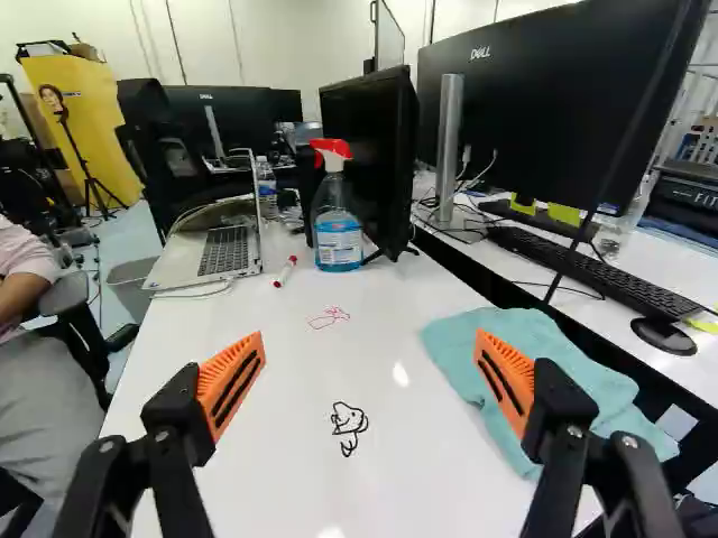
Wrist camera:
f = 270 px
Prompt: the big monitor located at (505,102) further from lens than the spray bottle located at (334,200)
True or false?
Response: True

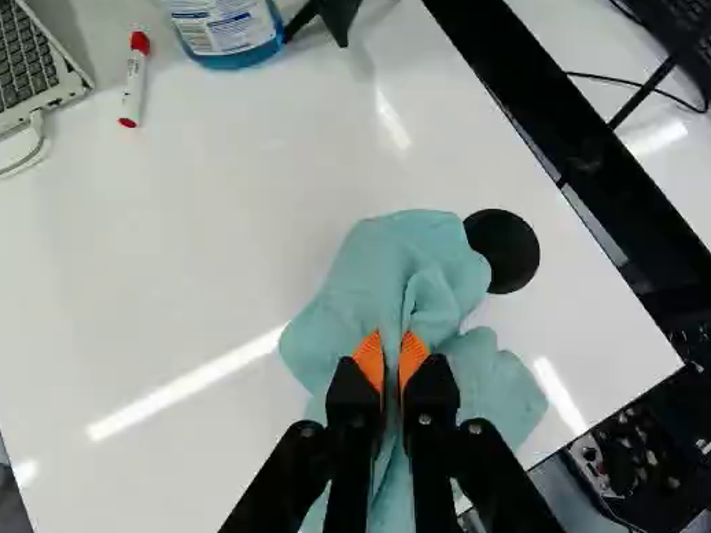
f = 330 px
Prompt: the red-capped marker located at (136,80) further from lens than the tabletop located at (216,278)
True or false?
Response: True

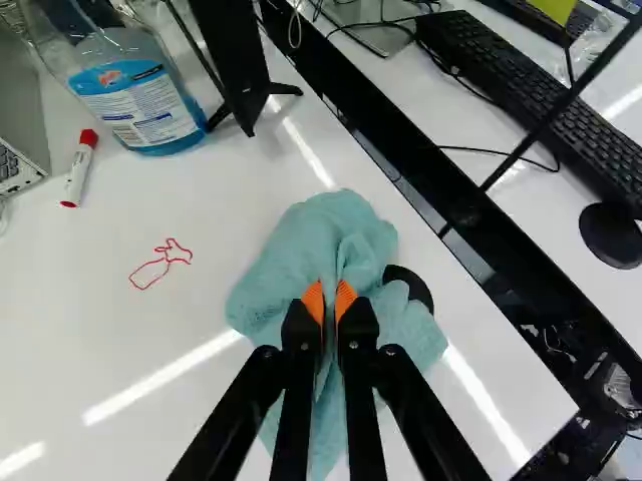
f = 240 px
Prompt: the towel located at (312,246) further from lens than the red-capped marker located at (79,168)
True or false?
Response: False

